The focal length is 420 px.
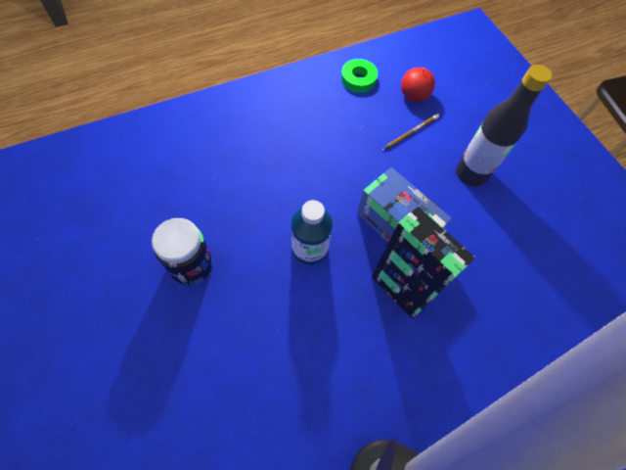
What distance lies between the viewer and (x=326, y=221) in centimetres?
58.5

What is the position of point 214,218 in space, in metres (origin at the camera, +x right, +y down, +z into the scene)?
(-0.163, -0.027, 0.695)

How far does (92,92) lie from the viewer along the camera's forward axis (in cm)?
170.6

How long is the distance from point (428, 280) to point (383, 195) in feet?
0.56

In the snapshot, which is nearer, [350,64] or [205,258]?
[205,258]

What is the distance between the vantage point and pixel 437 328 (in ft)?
2.07

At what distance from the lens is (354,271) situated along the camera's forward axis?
66.5 cm

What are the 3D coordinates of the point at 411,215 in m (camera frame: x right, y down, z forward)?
(0.116, -0.023, 0.495)

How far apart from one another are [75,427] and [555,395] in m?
0.58

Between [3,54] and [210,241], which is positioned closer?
[210,241]

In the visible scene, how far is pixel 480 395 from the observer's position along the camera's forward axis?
1.946 ft

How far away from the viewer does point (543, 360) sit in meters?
0.62

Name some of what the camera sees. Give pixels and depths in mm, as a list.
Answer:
- pen (411,131): 781 mm
- box (419,261): 509 mm
- jar (182,251): 558 mm

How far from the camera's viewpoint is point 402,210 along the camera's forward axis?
24.78 inches

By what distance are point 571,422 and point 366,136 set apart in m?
0.65

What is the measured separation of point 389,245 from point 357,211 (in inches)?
6.62

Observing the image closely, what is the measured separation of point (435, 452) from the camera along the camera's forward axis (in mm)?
314

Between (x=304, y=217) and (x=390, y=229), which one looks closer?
(x=304, y=217)
